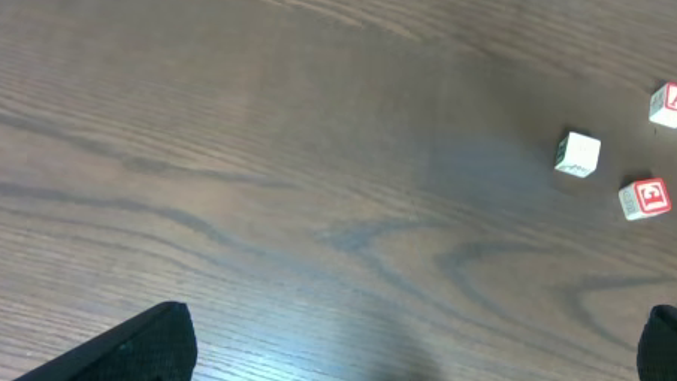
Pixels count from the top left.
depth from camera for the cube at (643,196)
It's 437 mm away.
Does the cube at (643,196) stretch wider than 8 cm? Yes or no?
no
